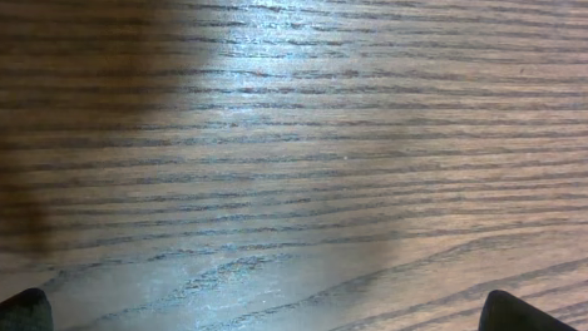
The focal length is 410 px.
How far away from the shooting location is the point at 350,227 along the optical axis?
125mm

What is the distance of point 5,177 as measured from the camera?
92mm

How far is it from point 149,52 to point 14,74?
0.03 m

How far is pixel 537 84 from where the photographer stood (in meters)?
0.12

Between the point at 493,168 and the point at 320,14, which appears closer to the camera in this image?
the point at 320,14

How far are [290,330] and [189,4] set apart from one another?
0.333 ft

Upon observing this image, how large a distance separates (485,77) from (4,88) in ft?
0.41

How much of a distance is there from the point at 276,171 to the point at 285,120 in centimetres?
1.4

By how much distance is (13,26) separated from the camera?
83mm

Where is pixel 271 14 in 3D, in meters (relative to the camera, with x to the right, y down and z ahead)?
(-0.006, -0.036, 0.097)

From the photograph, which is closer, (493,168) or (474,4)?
(474,4)

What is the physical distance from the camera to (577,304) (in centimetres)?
16.5

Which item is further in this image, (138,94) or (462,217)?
(462,217)

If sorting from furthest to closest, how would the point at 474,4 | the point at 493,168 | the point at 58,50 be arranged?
the point at 493,168
the point at 474,4
the point at 58,50

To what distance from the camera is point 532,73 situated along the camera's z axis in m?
0.12

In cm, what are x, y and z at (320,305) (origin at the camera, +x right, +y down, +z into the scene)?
(0.8, 4.5, 13.2)

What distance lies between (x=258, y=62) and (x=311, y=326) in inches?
3.40

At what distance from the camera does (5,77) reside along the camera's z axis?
0.09m

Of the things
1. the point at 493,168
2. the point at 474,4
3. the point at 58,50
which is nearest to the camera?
the point at 58,50

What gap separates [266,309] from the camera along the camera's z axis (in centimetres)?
12.6

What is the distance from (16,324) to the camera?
0.252 feet

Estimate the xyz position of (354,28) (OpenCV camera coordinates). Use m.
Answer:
(0.015, -0.034, 0.104)
